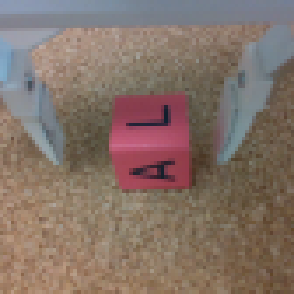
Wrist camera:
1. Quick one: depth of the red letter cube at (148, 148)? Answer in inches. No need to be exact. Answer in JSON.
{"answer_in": 6}
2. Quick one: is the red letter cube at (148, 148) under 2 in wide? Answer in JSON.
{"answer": true}
